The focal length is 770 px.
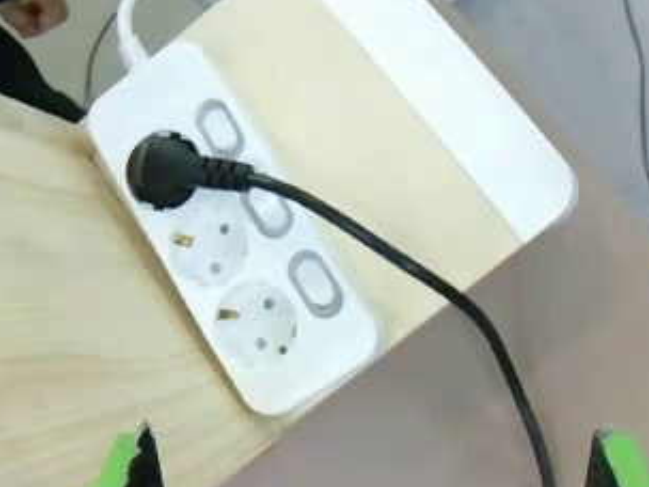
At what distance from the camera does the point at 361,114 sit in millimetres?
381

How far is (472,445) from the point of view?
1.345 ft

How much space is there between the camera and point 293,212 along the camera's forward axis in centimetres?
34.5

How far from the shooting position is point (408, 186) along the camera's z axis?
37.4cm

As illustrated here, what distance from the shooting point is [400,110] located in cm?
37.7

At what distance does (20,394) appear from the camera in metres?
0.206

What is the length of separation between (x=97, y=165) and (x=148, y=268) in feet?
0.234

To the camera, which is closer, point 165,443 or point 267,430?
point 165,443

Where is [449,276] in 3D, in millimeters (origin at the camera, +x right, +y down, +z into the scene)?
(60, 16, 367)

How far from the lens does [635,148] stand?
1.240m

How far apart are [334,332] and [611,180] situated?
40.86 inches

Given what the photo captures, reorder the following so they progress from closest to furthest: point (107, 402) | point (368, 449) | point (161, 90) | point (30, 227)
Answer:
point (107, 402) → point (30, 227) → point (161, 90) → point (368, 449)

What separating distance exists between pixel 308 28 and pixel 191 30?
66 mm

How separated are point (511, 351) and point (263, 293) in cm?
14.9

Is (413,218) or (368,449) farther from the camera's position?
(368,449)

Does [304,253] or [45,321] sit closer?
[45,321]

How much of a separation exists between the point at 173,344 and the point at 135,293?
0.094 feet

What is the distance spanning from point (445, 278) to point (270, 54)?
14.6 cm

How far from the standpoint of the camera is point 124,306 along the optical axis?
0.316m

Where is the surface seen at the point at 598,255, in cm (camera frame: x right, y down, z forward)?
(15.0, 0.7, 40.4)

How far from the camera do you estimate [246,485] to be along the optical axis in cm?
43.1

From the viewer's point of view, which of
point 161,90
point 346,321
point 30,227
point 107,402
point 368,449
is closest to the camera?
point 107,402

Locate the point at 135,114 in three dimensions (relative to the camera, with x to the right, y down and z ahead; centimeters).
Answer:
(-9.2, -6.3, 36.5)
